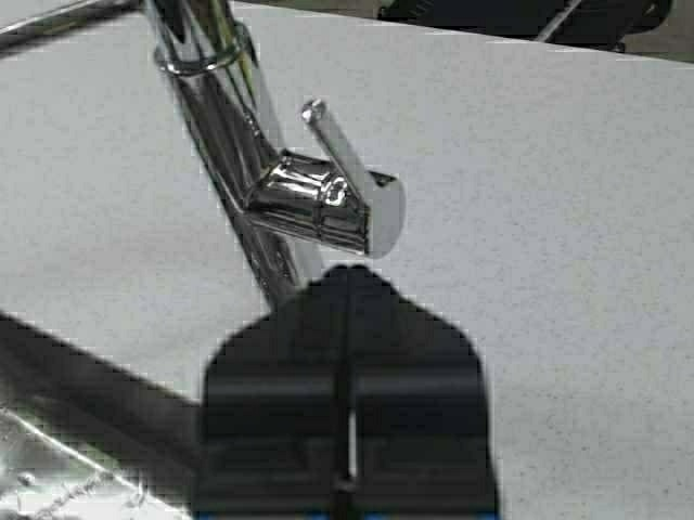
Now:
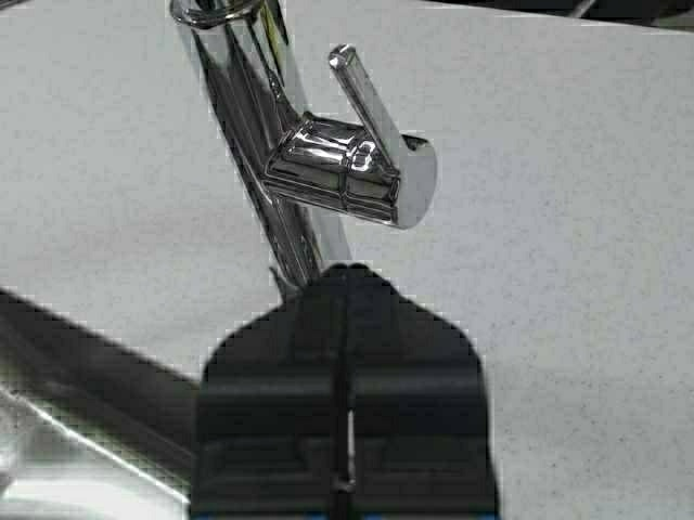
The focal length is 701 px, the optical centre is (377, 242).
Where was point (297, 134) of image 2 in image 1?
[275, 170]
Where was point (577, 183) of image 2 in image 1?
[545, 203]
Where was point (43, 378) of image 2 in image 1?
[29, 393]
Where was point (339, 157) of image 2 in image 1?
[314, 192]
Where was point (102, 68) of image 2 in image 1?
[85, 87]
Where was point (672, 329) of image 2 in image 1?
[632, 344]
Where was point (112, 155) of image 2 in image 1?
[96, 174]
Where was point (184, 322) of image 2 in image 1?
[168, 338]
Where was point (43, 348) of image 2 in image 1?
[29, 364]
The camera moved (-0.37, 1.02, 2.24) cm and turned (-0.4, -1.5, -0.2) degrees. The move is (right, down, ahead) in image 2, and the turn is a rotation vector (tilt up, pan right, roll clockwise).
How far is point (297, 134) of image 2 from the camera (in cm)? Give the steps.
In image 1: (275, 170)
Lens distortion: small
Corrected for the turn = (275, 170) rotated by (0.4, 1.5, 0.2) degrees = (294, 165)
Shift in y = 165 - 134 = 31 px
Pixels from centre = 165 - 242 = -77 px
Depth = (focal length × move down - pixels from centre × move ahead) / shift = (701 × 1.02 - (-77) × 2.24) / 31 = (715.02 - (-172.48)) / 31 = 887.5 / 31 = 28.6 cm
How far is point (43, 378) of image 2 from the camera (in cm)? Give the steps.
In image 1: (29, 393)
Lens distortion: small
Corrected for the turn = (29, 393) rotated by (0.4, 1.5, 0.2) degrees = (52, 385)
Shift in x = 52 - 43 = 9 px, too small to triangulate
Depth ≈ 60.0 cm
